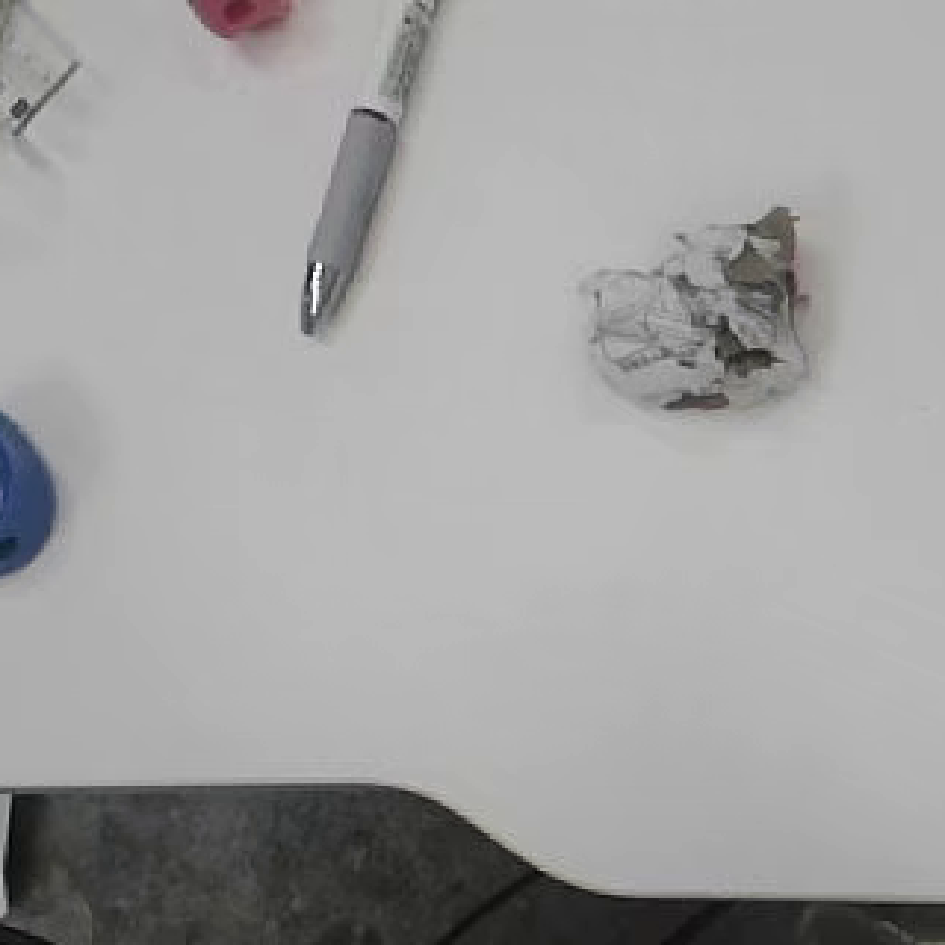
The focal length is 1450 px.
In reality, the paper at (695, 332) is 4.3 cm wide.
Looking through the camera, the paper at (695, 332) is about 30.1 cm away.
